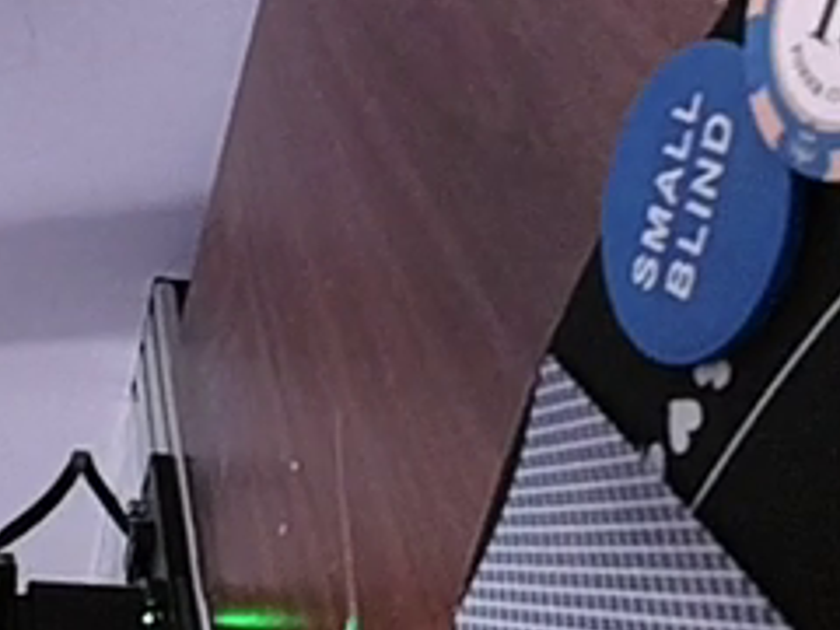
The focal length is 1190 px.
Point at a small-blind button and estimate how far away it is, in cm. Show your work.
Position in the image: (698, 204)
Edge pixels: (690, 364), (713, 43)
Apparent size = sqrt((713 - 690)^2 + (364 - 43)^2) = 322 px
True size: about 4.7 cm
Distance = focal length * true size / apparent size = 1190 * 4.7 / 322 = 17.4 cm
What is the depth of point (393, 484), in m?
0.287
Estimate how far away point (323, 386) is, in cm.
34.7
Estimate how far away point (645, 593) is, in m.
0.174
